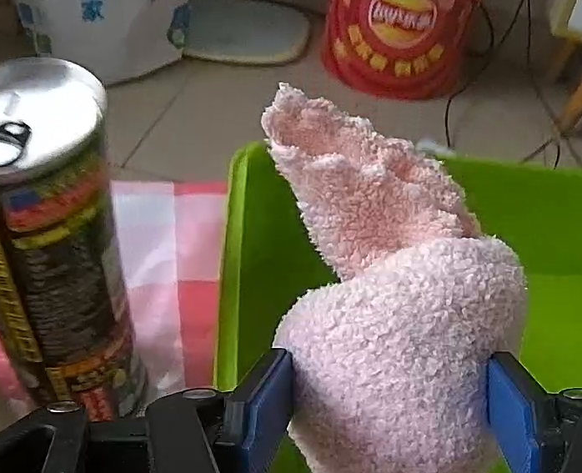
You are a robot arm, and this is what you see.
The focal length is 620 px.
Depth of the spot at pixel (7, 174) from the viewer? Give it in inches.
That's 5.5 inches.

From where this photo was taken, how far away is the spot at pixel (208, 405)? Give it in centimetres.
Estimated at 10.8 centimetres.

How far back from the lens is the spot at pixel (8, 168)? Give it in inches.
It's about 5.5 inches away.

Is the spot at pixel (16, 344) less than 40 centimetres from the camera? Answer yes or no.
yes

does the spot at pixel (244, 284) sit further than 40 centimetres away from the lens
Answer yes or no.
no

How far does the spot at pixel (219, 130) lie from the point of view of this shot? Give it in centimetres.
Close to 90.4 centimetres.

